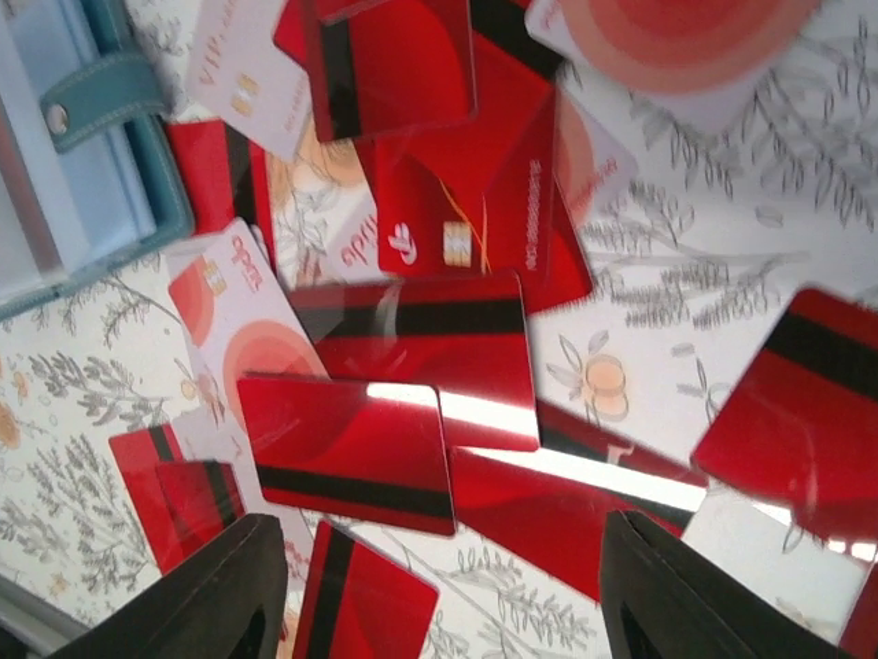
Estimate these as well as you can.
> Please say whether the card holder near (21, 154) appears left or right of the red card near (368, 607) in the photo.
left
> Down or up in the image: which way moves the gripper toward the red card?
down
